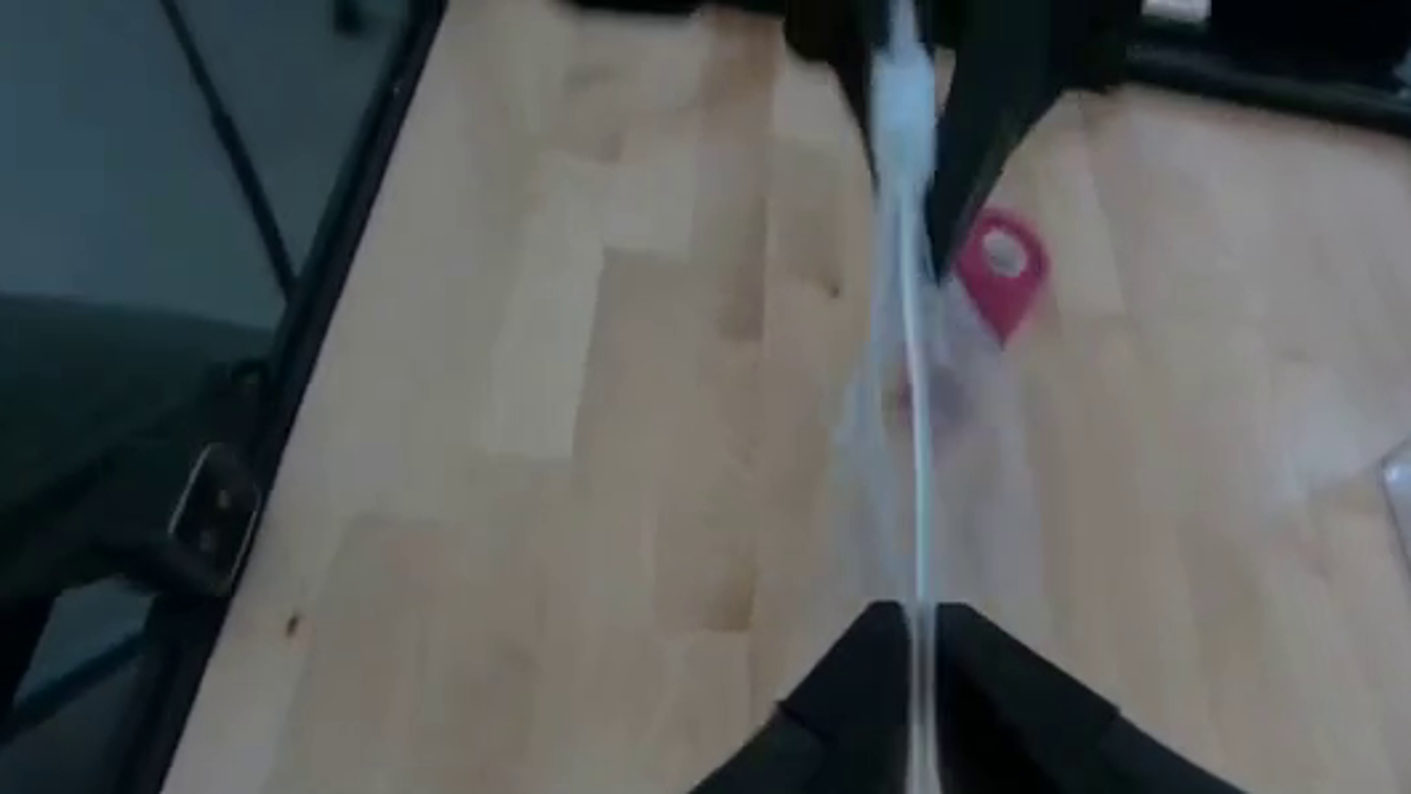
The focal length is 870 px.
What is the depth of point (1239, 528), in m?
0.453
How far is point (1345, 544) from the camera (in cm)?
46.1
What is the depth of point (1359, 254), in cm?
59.0
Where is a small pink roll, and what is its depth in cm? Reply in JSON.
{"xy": [1002, 257], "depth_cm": 38.3}
